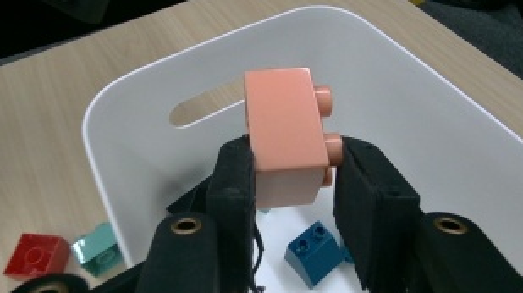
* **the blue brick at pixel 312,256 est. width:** 37 mm.
